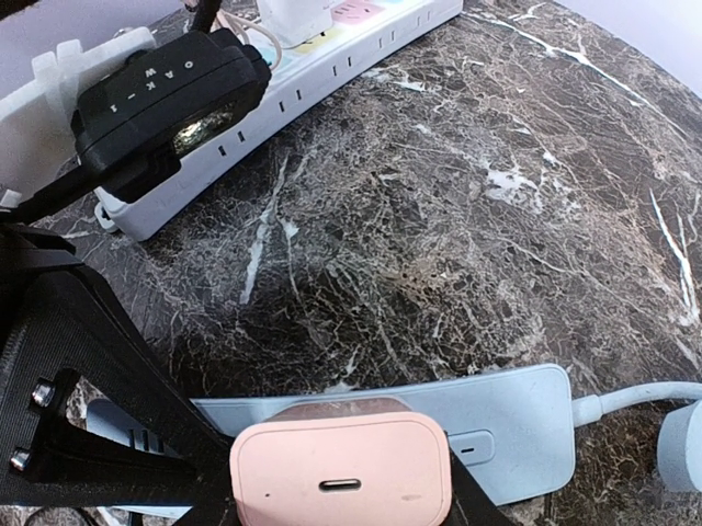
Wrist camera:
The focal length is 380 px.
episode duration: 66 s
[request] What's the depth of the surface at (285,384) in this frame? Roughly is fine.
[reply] about 0.15 m
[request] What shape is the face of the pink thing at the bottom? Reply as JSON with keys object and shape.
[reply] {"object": "pink device", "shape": "rounded rectangle"}
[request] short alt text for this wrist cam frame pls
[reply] Gripper and power strips on dark marbled surface
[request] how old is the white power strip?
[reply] Can't tell from the photo
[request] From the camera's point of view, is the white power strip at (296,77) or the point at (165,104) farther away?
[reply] the white power strip
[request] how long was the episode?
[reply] The episode lasted 66 s.
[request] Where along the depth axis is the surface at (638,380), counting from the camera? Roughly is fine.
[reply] about 0.12 m
